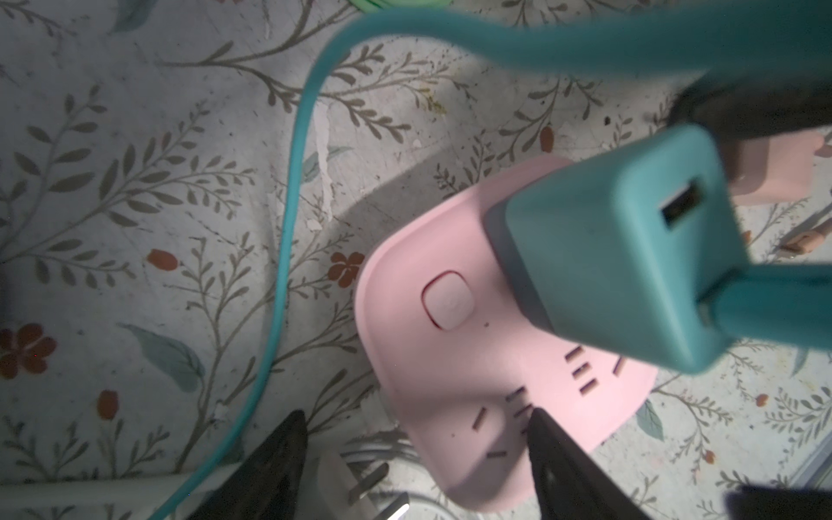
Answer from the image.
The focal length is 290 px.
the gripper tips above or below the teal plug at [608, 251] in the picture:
below
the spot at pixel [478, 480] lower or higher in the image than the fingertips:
lower
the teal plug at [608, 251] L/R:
right
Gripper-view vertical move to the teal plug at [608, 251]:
up
